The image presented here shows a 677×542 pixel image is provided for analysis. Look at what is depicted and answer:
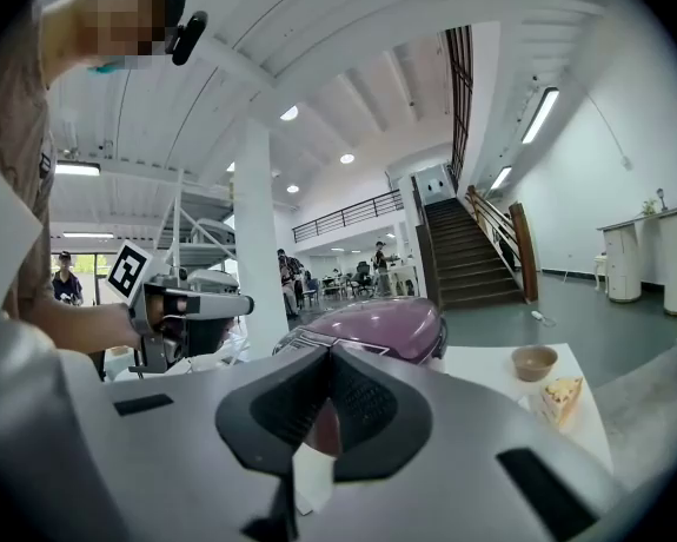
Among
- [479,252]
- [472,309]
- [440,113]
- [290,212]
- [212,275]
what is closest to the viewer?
[212,275]

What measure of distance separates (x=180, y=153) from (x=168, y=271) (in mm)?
2739

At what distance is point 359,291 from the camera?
6.346 meters

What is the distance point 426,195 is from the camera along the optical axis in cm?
693.6

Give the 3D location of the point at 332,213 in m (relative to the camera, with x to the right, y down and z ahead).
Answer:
(-0.248, -2.473, 7.456)

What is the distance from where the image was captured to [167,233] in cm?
156.5

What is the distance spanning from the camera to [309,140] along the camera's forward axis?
228.73 inches

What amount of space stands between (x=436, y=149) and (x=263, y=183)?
23.553ft

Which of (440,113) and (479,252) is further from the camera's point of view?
(440,113)

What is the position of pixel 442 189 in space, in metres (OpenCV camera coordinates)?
(4.449, -3.432, 6.562)

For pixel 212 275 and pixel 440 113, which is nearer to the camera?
pixel 212 275

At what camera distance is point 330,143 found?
6.196m

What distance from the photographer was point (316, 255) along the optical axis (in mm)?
8323

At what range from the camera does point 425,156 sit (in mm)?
5825

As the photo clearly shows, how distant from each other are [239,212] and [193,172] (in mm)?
1899

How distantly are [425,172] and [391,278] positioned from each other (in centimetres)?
677.6

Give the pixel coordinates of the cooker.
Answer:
[380, 321]

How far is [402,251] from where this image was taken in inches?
247.68
